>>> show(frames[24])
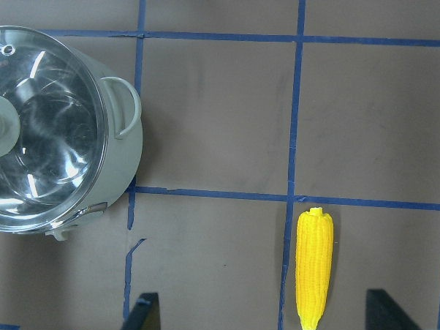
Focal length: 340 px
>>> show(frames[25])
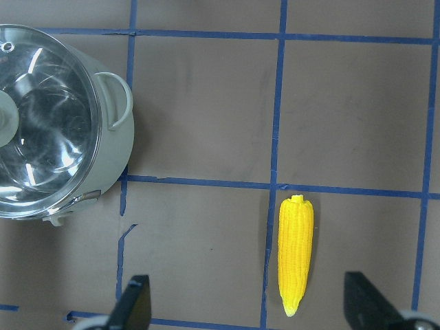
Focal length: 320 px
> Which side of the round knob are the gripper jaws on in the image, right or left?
right
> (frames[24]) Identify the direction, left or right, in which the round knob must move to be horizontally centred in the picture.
right
